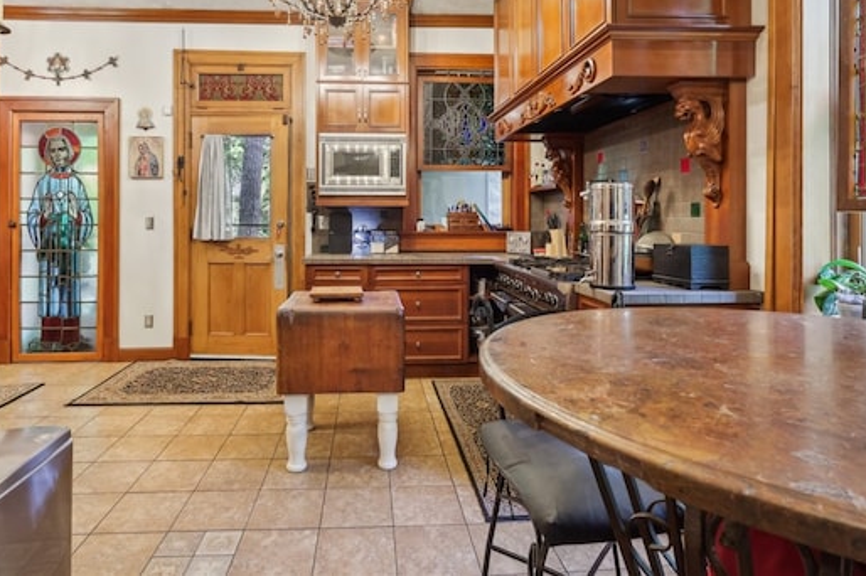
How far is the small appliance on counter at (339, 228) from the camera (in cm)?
419.9
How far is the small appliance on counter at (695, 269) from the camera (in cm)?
200.4
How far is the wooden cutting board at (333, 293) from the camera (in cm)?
244.5
